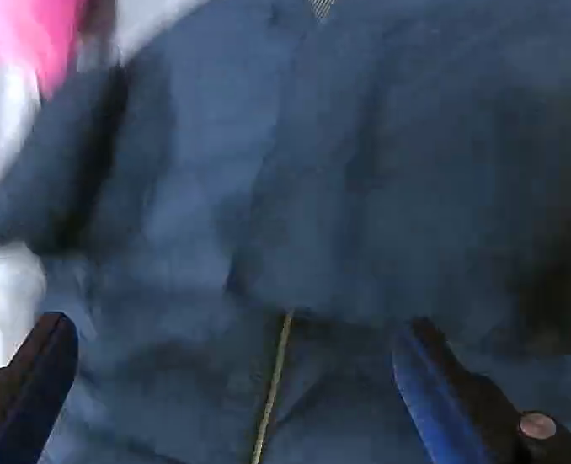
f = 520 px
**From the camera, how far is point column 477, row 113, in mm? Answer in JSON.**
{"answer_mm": 202}

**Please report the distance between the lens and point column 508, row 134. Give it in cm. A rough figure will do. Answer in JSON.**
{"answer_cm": 19}

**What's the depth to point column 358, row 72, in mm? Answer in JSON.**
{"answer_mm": 249}

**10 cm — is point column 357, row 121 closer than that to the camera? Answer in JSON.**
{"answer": false}

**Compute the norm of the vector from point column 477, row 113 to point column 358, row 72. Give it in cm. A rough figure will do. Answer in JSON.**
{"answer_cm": 7}

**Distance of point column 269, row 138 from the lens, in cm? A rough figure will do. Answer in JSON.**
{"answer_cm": 28}

